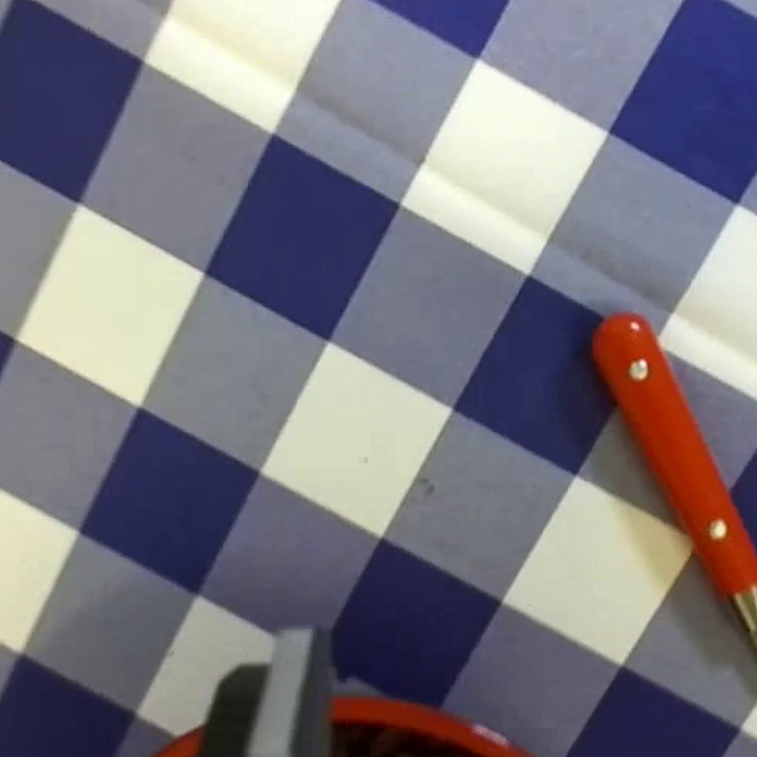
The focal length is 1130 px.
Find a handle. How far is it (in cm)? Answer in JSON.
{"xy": [628, 356], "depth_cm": 31.7}
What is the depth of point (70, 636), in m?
0.358
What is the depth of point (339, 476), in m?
0.342
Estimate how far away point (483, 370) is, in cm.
33.3
